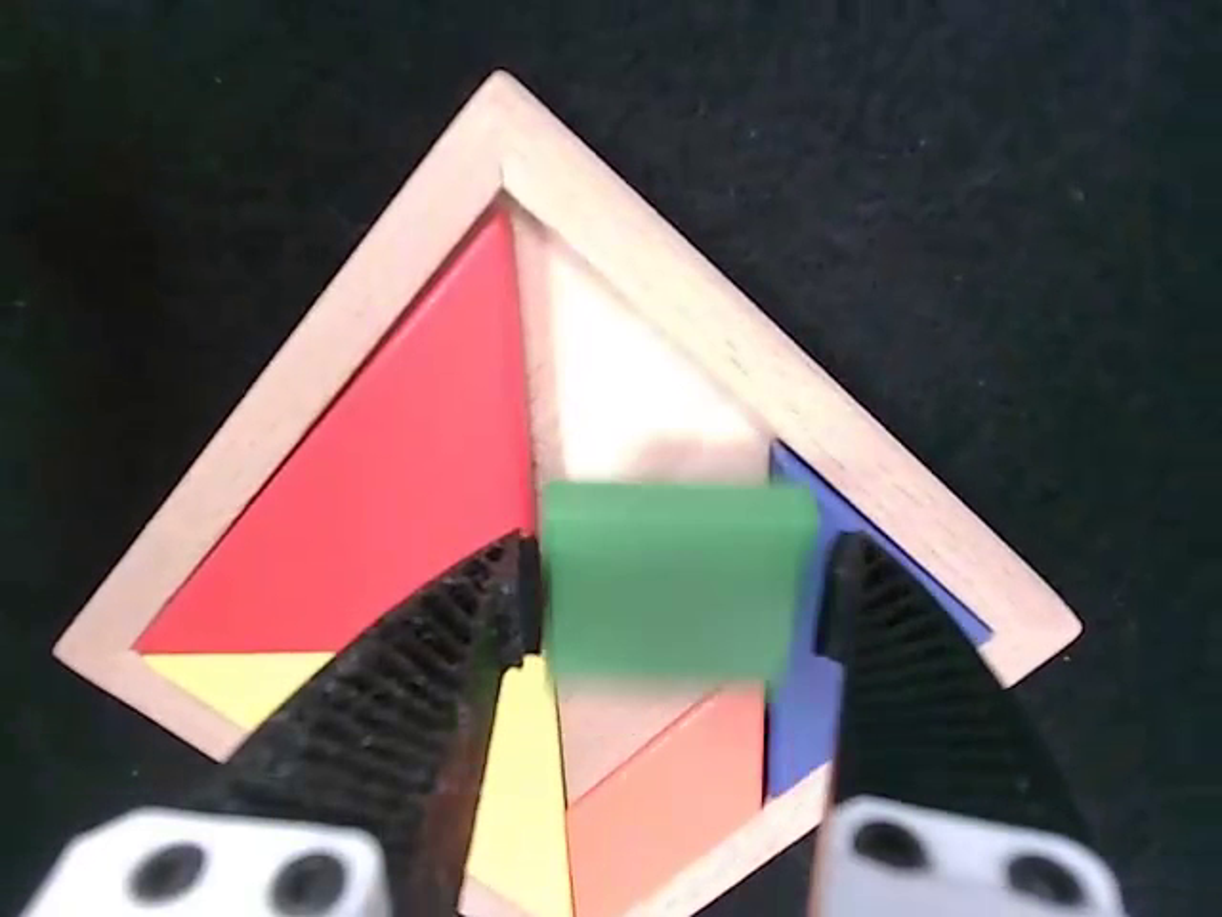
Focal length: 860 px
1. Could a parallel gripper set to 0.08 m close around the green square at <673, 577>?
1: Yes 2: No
1
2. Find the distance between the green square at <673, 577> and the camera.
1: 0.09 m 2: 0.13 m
2
